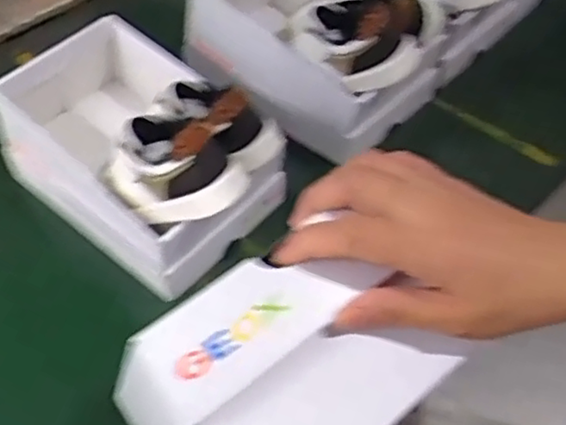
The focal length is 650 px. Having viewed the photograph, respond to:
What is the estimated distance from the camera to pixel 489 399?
59.5cm

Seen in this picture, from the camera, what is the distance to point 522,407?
59.3cm

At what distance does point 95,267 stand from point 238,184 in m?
0.223

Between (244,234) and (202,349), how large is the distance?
0.412m

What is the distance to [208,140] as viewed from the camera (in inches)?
23.34

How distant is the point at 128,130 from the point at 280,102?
264mm

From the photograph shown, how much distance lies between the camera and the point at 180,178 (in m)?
0.600

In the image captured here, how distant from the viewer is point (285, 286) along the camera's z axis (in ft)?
1.138

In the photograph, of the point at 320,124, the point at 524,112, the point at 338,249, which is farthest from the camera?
the point at 524,112

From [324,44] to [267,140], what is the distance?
0.515ft

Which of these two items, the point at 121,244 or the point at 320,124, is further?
the point at 320,124

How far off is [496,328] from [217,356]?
142mm

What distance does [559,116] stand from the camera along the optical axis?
3.102 feet

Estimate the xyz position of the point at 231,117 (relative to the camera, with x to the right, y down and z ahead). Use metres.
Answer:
(-0.051, -0.093, 0.632)

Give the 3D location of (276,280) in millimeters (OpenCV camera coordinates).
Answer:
(-4, 35, 347)

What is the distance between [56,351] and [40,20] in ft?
1.991

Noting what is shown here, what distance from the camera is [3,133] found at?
2.411 ft

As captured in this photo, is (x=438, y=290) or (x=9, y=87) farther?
(x=9, y=87)

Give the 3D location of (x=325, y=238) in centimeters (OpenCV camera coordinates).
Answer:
(2.1, 1.3, 34.6)

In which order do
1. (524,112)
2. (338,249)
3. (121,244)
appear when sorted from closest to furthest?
(338,249), (121,244), (524,112)

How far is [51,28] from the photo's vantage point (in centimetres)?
106.6

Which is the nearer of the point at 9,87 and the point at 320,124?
the point at 9,87

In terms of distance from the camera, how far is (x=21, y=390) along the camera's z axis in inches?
26.63
